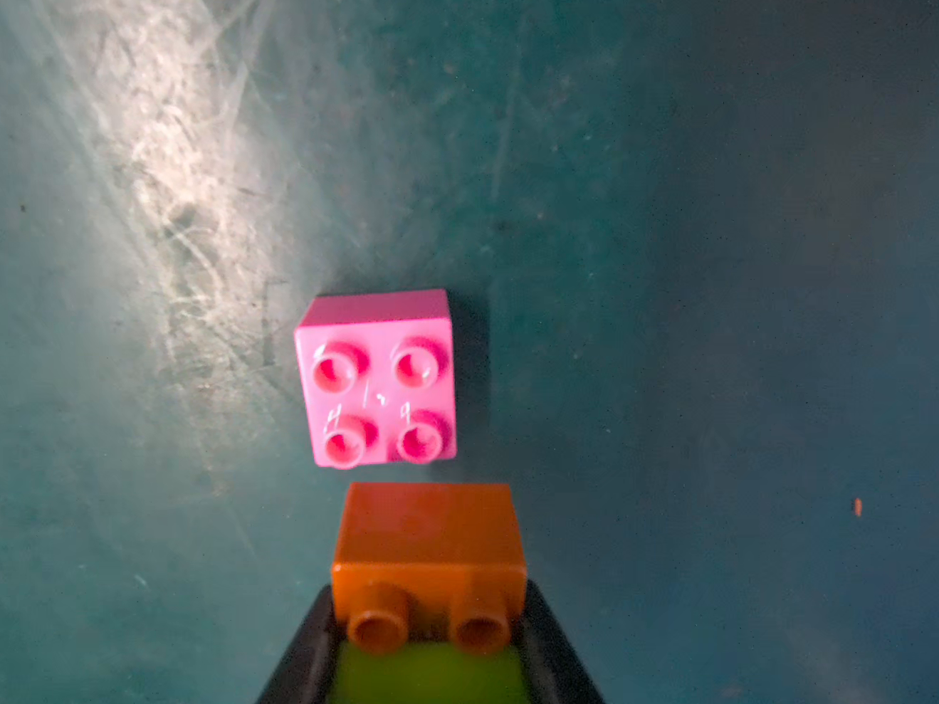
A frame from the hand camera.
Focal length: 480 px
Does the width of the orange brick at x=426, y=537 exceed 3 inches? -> no
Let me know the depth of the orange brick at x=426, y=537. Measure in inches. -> 3.2 inches
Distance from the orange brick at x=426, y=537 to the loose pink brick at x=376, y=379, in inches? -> 1.2 inches
